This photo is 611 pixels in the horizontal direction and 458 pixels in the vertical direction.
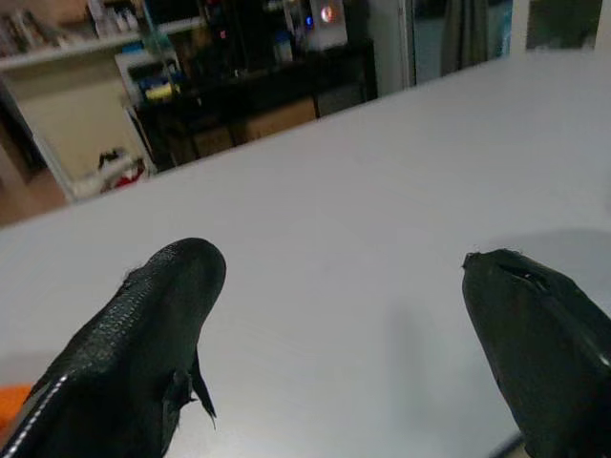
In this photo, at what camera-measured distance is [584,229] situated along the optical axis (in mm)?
343

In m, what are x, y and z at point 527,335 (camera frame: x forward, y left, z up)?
(0.075, -0.043, -0.020)

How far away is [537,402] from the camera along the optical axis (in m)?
0.073

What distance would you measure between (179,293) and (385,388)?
205mm

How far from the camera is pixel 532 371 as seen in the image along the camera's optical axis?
74mm

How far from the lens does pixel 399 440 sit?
21.7cm

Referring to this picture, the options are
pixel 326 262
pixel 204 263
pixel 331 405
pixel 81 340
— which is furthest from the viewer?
pixel 326 262

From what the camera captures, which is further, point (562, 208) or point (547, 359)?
point (562, 208)

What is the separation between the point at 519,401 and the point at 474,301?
2.6 cm

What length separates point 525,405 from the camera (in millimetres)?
77

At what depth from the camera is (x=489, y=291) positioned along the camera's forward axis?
0.090m

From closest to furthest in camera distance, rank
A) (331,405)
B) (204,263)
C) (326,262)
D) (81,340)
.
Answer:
1. (81,340)
2. (204,263)
3. (331,405)
4. (326,262)

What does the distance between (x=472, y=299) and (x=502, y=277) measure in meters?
0.018

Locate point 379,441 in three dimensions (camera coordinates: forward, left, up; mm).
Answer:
(219, -40, -119)

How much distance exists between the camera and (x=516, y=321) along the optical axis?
3.11 inches

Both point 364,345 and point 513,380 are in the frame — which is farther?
point 364,345

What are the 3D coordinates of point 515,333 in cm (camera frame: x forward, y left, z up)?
(7.9, -4.2, -2.1)

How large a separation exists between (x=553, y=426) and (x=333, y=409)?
0.624 ft

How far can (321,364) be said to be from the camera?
0.271 metres

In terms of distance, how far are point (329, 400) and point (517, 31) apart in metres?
1.351

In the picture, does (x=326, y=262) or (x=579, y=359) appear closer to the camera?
(x=579, y=359)

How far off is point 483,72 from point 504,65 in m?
0.068

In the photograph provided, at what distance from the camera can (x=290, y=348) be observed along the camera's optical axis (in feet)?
0.946
